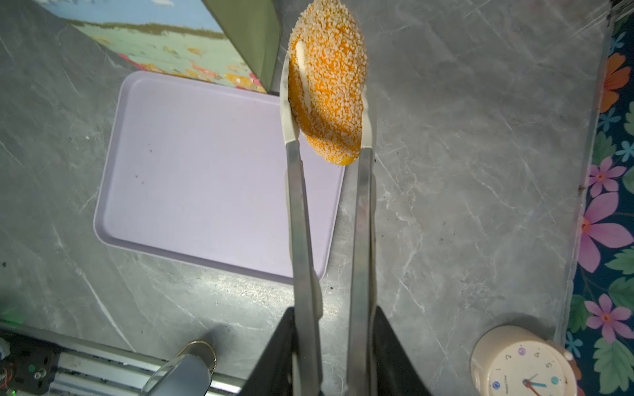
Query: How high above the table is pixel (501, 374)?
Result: around 36 mm
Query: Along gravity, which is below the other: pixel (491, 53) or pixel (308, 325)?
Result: pixel (491, 53)
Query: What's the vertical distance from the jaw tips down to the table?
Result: around 264 mm
